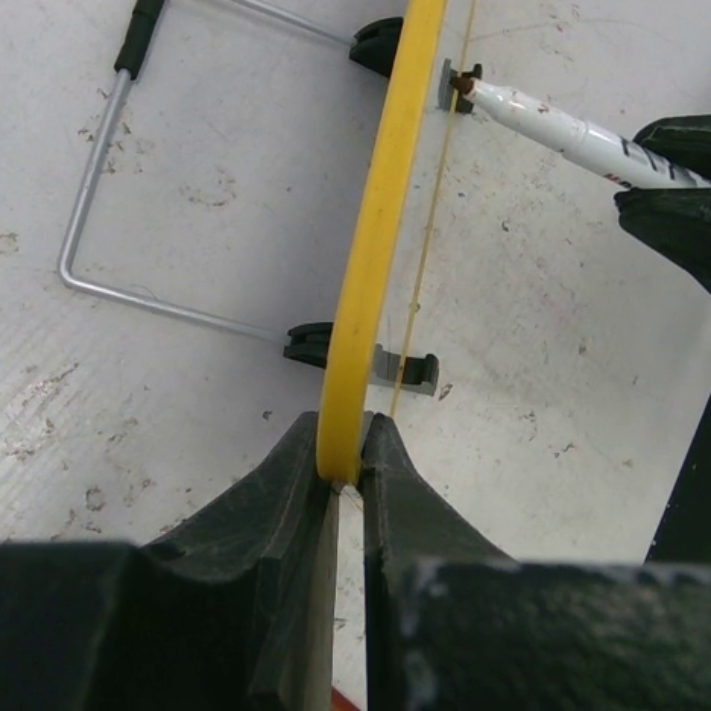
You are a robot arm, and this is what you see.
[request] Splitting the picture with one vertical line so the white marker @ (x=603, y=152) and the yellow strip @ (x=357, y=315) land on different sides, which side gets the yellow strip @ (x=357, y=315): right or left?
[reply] left
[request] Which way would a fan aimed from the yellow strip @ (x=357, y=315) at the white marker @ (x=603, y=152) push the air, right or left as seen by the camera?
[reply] right
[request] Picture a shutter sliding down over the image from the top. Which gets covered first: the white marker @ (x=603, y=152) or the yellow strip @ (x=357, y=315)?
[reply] the white marker
